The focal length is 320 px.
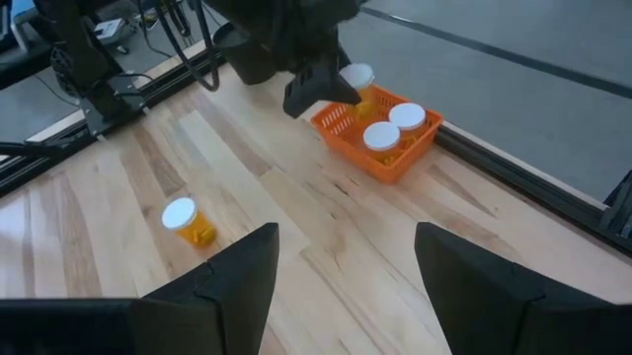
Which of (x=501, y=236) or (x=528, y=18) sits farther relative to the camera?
(x=528, y=18)

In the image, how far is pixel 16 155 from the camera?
0.603m

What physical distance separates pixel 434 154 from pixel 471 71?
1.614 m

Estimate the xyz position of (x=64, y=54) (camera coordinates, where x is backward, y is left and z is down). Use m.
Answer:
(-0.554, 0.440, -0.218)

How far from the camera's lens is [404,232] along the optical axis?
1.270ft

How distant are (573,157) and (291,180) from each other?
138.0cm

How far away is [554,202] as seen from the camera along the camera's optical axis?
1.165 ft

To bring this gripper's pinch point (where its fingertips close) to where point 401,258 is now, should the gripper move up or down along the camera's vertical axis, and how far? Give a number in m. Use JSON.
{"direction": "down", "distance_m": 0.073}

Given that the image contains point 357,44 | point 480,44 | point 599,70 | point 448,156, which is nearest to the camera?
point 448,156

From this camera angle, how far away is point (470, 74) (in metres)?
1.770

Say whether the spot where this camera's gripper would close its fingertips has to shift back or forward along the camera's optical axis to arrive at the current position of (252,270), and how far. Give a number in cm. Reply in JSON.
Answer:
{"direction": "back", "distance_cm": 3.3}

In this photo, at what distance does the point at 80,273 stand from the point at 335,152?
16.37 inches

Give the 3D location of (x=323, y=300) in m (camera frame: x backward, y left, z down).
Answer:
(-0.361, -0.007, 0.136)

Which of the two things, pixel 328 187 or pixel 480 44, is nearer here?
pixel 328 187

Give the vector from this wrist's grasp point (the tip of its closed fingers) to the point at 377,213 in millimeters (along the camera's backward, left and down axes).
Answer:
(-303, -67, 25)

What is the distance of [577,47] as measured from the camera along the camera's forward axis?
1699 mm

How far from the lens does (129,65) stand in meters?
2.790

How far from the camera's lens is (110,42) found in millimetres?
2932

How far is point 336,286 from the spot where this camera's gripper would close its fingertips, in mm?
278

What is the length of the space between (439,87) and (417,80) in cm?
14.3

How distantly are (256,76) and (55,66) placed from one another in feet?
1.177

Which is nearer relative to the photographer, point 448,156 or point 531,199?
point 531,199

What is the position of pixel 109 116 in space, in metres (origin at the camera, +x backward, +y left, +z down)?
(-0.668, 0.435, -0.132)

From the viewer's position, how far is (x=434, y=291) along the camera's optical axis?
3.62 inches

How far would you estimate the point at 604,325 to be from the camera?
43mm

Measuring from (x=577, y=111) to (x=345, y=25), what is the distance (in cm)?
162.5

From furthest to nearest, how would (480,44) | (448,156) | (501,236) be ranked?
(480,44) > (448,156) > (501,236)
